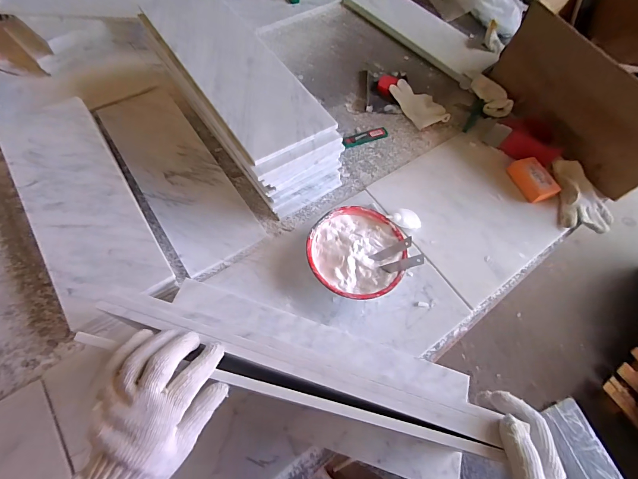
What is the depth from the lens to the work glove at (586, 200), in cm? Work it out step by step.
Edge pixels: (572, 160), (572, 228)
Real span across the line of sight ≈ 14.4 cm
Span in pixels = 228 - 160 = 68 px
Focal length ≈ 330 px
Distance = focal length × real span / span in pixels = 330 × 14.4 / 68 = 69.9 cm
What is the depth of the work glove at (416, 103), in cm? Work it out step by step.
Edge pixels: (398, 80), (437, 123)
Real span across the line of sight ≈ 14.1 cm
Span in pixels = √((437 - 398)² + (123 - 80)²) = 58 px
Distance = focal length × real span / span in pixels = 330 × 14.1 / 58 = 80.2 cm
